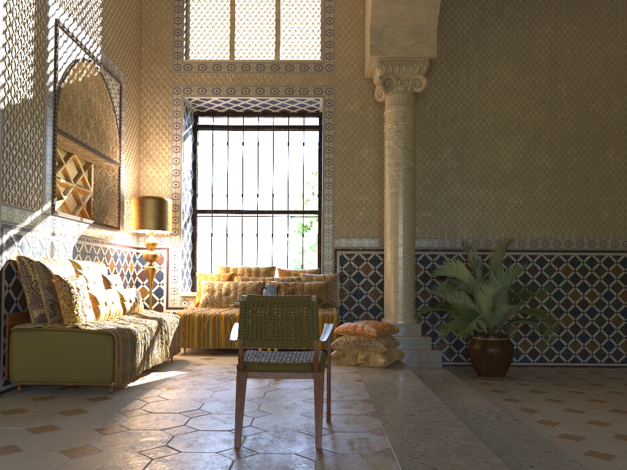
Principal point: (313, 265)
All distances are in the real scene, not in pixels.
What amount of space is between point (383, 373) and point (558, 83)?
282 inches

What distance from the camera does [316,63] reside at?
10875 millimetres

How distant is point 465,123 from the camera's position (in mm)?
10822

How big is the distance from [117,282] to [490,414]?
561cm

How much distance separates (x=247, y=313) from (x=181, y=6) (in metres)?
8.91

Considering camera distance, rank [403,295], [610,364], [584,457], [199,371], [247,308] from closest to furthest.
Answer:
[247,308]
[584,457]
[199,371]
[403,295]
[610,364]

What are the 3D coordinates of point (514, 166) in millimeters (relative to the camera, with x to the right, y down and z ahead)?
(4004, -1974, 10793)

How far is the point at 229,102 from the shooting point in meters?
11.2

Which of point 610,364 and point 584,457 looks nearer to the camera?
point 584,457

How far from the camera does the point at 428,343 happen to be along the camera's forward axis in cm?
959

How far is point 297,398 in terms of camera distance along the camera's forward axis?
6.08 metres

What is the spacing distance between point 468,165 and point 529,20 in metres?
3.17

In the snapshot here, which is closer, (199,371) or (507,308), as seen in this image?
(199,371)

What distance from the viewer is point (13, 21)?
250 inches

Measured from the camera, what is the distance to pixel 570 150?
10791mm

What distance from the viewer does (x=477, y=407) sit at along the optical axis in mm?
6458

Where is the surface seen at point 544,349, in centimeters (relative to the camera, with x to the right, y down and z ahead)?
(455, 166, 1070)

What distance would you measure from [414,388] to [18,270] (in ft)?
16.3

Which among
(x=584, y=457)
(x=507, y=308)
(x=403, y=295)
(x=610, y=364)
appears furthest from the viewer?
(x=610, y=364)

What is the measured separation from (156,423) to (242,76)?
7882 mm

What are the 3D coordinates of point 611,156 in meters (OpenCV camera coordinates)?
(5.92, -2.17, 10.78)

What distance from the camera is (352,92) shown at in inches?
427

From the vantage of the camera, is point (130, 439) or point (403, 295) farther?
point (403, 295)
